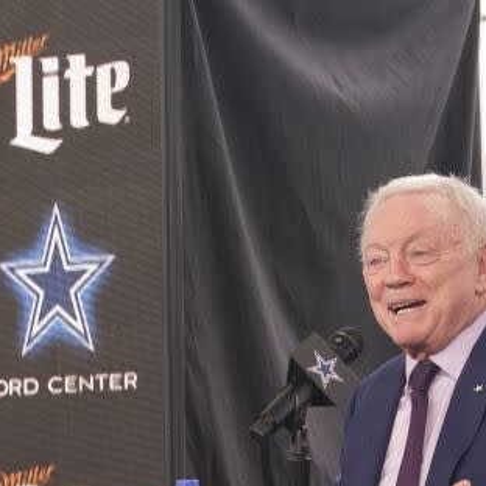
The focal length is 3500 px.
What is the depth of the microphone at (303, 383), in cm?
490.6
